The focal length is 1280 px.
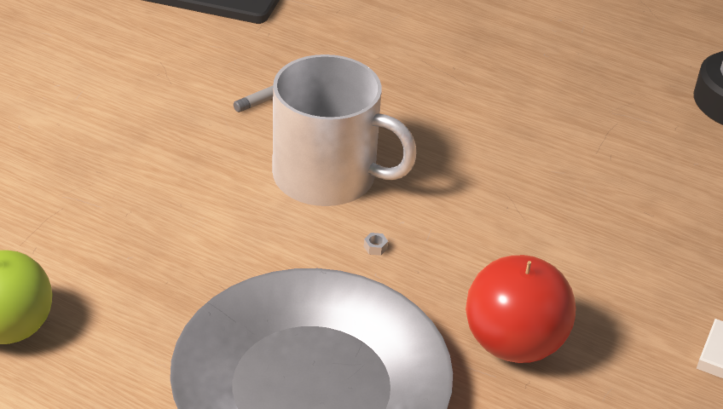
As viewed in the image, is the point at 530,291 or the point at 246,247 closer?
the point at 530,291

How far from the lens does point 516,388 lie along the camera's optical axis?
0.893m

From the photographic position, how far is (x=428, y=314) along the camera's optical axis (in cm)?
94.2

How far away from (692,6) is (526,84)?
23.1 cm

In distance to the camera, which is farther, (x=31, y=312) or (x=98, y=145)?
(x=98, y=145)

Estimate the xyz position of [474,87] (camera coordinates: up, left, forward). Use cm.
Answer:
(10.6, -10.2, 115.5)

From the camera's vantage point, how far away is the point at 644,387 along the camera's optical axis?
901mm

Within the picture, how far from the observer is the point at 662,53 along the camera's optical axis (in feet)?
3.973

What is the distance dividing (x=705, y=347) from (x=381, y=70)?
407 millimetres

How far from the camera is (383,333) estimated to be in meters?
0.913

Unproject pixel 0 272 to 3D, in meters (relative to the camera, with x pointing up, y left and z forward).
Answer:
(-0.046, 0.245, 0.867)

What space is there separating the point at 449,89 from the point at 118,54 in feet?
0.992

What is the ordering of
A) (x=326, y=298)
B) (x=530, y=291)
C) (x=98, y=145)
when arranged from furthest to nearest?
(x=98, y=145)
(x=326, y=298)
(x=530, y=291)

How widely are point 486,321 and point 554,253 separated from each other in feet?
0.475

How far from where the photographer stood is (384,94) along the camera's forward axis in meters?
1.140

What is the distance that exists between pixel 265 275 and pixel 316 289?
3.9 cm

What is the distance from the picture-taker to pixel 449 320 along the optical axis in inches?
36.95

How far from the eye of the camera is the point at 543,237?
101.1 centimetres

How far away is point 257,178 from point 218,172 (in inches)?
1.27

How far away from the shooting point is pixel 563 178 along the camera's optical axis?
1066 millimetres

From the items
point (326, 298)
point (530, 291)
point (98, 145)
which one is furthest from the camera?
point (98, 145)

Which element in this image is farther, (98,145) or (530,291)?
(98,145)

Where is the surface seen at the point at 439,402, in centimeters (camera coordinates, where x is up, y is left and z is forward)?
(-13.2, -5.2, 85.4)
